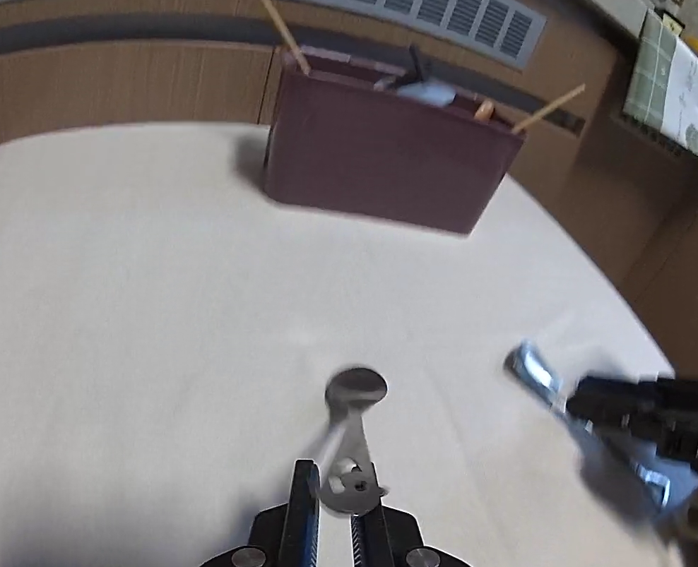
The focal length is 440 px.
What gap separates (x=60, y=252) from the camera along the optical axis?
223mm

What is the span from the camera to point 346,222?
32.5 cm

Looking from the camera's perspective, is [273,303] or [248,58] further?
[248,58]

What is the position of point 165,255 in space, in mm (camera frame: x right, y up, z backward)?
(-109, 20, -245)

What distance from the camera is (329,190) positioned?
0.315m

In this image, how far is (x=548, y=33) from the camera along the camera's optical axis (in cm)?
42.9

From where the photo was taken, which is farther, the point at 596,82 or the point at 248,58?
the point at 596,82

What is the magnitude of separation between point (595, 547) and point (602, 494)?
37mm

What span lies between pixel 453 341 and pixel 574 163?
1.594 feet

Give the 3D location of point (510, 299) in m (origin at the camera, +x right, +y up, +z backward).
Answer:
(0.123, -0.009, -0.316)

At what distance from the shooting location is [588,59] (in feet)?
1.528

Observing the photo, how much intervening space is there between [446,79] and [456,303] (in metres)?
0.304

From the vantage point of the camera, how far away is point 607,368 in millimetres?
293

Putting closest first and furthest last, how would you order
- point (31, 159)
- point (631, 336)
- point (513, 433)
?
point (513, 433) → point (31, 159) → point (631, 336)

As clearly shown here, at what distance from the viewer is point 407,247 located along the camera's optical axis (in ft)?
1.063

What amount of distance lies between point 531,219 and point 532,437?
30.2 cm

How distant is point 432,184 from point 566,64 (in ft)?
1.117

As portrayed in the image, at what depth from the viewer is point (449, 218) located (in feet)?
1.144

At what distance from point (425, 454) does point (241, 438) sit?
87 mm

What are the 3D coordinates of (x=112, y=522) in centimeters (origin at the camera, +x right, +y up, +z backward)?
(-8.9, -8.6, -12.6)

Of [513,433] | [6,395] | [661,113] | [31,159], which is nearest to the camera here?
[6,395]

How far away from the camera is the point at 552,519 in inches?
7.11
